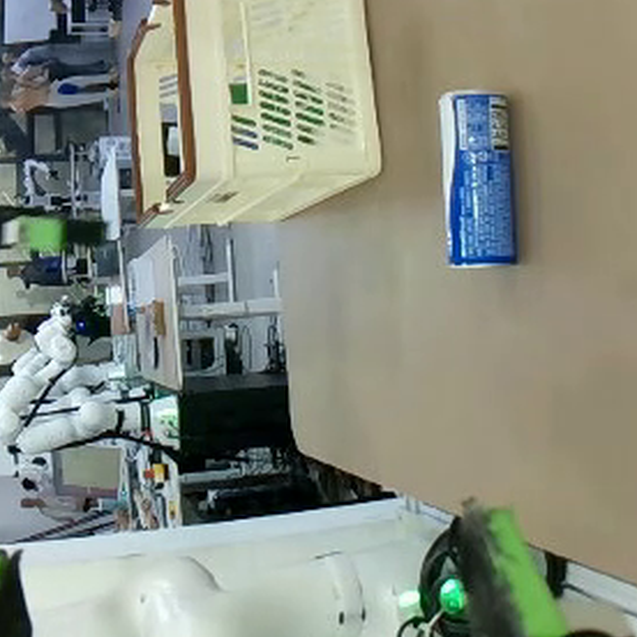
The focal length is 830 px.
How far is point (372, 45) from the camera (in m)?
0.826
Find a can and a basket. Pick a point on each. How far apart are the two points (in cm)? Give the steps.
Can: at (474, 114), depth ≈ 59.1 cm
Basket: at (248, 61), depth ≈ 79.3 cm
Difference across the image ≈ 19.6 cm
Depth difference = 79.3 - 59.1 = 20.2 cm
Total distance = √(difference across the image² + depth difference²) = √(19.6² + 20.2²) = 28.1 cm
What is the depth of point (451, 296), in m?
0.724
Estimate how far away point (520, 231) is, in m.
0.609
